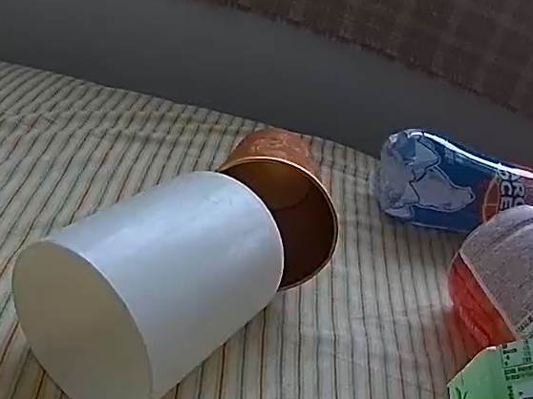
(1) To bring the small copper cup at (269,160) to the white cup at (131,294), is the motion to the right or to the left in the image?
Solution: left
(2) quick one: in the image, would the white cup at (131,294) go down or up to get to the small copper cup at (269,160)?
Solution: up
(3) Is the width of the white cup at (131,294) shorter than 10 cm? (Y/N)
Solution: Y
